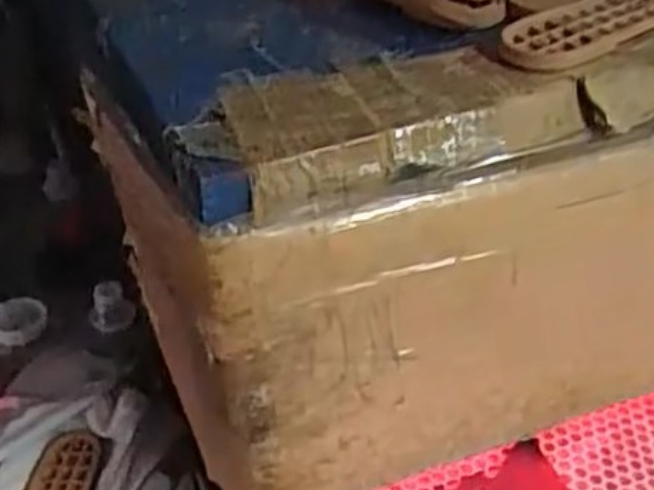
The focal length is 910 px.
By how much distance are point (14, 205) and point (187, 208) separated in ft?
2.981

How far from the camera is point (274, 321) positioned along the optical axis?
59.6cm

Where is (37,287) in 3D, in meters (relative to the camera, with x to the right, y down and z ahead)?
(-0.381, 0.055, 1.189)

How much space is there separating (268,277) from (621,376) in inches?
12.84

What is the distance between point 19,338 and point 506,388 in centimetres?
58.4

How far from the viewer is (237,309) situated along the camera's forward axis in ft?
1.919

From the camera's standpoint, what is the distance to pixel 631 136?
2.032 feet

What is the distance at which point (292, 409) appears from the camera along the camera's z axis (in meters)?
0.637

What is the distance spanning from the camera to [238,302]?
22.95 inches

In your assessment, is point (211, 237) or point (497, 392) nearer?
point (211, 237)

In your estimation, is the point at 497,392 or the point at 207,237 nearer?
the point at 207,237

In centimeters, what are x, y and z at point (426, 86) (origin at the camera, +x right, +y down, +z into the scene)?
(6.6, -10.5, 61.2)

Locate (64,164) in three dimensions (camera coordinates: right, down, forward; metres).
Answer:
(-0.375, -0.115, 1.295)

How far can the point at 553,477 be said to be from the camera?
2.884 ft

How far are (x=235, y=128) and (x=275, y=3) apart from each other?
21.6cm

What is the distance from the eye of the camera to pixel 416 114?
581mm

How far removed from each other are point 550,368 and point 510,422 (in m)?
0.058

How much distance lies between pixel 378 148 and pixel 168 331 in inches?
12.61

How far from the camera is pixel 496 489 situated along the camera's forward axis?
86.9 centimetres

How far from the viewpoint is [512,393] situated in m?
0.713

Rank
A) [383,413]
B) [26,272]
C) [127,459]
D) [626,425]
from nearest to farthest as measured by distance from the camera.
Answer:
[383,413], [127,459], [626,425], [26,272]

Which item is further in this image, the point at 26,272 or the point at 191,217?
the point at 26,272

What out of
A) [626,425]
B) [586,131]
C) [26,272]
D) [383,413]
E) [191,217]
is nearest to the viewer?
[191,217]
